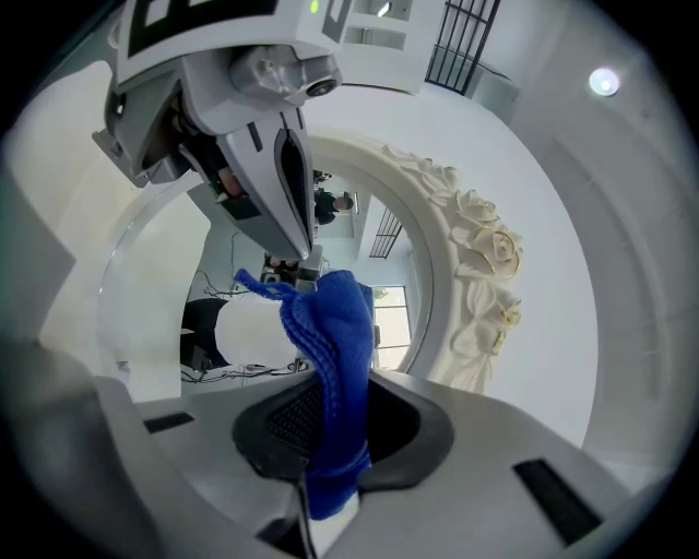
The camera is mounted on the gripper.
### checking depth order, the surface at (333, 283) or the surface at (437, 282) nearer the camera?
surface at (333, 283)

### Is the camera more than 20 centimetres away from the surface at (331, 301)? True or false?
False

### What's the camera depth reading for the surface at (312, 403) in centimetres? Number only.
7.4

### What's farther from the viewpoint: the surface at (366, 420) or the surface at (473, 228)?
surface at (473, 228)

